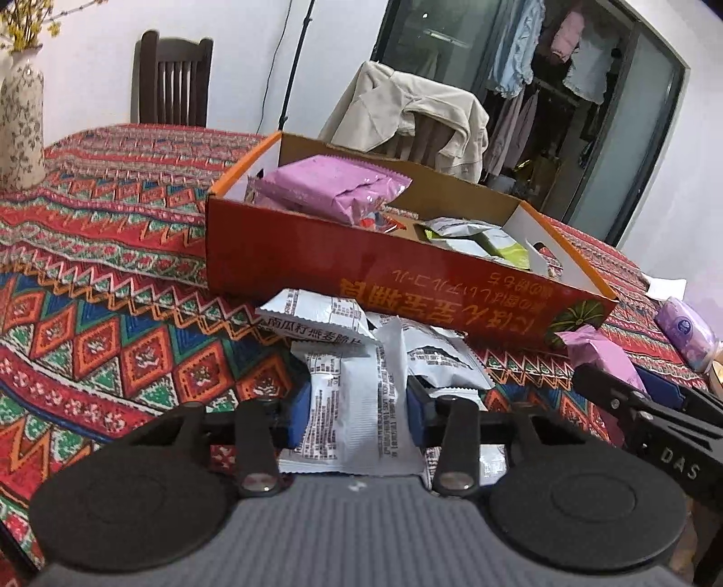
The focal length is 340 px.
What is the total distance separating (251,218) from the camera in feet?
0.60

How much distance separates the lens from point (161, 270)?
22.1cm

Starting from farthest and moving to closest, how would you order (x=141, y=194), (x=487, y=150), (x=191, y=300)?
(x=487, y=150), (x=141, y=194), (x=191, y=300)

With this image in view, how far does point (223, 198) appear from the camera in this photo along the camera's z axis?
17.7 centimetres

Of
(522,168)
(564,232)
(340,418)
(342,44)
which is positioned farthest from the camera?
(522,168)

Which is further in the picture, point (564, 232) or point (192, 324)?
point (564, 232)

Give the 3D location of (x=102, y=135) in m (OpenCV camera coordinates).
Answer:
(-0.496, -0.321, 0.454)

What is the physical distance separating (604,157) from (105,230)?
2814mm

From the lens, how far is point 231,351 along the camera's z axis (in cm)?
18.5

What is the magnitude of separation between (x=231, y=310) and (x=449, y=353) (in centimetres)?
14.3

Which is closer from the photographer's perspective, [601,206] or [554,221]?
[554,221]

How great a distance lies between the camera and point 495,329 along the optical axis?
24.5cm

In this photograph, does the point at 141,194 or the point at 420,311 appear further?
the point at 141,194

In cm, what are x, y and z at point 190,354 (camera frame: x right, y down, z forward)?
(-9.6, 3.1, 17.4)

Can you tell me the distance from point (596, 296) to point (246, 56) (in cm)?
154.2

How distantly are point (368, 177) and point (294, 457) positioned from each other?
0.589ft

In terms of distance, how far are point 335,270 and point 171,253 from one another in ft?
0.46

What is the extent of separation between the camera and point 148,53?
51.4 centimetres

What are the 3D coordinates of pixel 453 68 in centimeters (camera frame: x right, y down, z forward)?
(58.6, -143.0, 166.3)

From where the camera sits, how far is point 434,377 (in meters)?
0.19

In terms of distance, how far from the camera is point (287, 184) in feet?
0.64

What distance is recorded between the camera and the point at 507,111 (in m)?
2.59

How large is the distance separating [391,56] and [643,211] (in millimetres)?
2300
